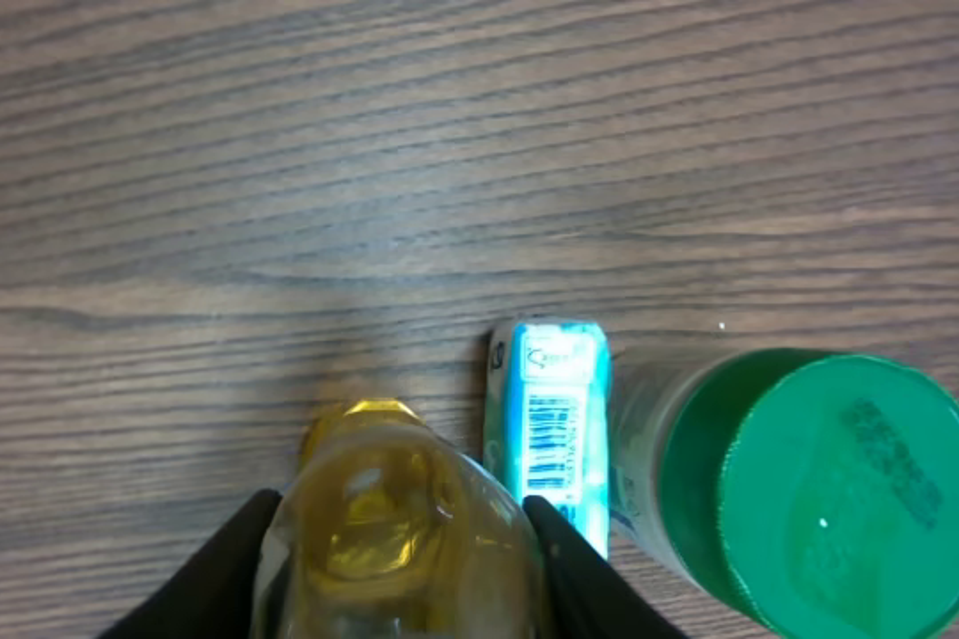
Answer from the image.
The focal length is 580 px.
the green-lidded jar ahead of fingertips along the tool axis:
0.027 m
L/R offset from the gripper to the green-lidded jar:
0.084 m to the right
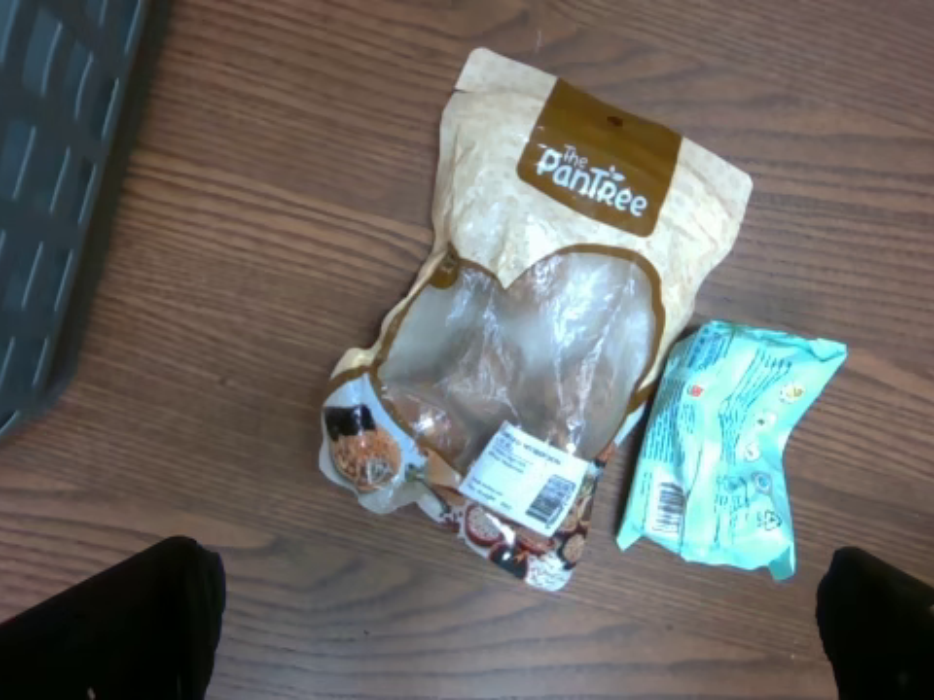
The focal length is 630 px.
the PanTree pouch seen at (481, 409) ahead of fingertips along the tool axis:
0.167 m
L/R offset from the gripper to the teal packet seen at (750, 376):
0.107 m to the right
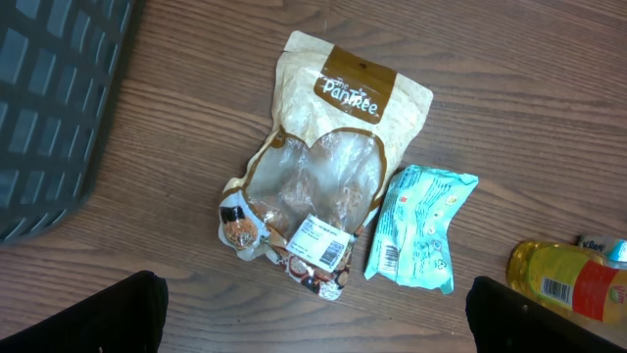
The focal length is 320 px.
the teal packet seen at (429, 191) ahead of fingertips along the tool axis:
0.185 m
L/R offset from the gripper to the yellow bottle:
0.216 m to the right
